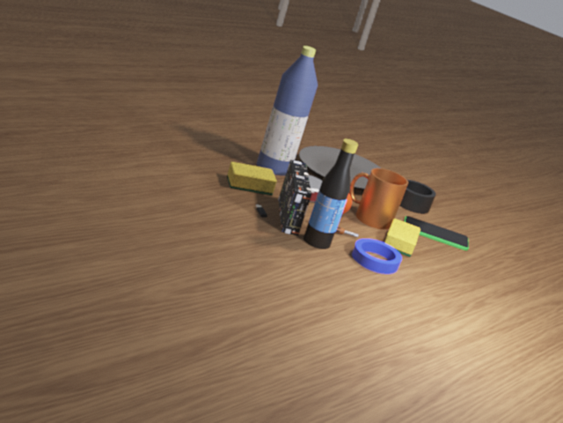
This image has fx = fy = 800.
Edge to edge, the sponge at (402, 237) spans 0.06 metres.
The distance from the camera to the bottle at (288, 114) is 1.89 metres.
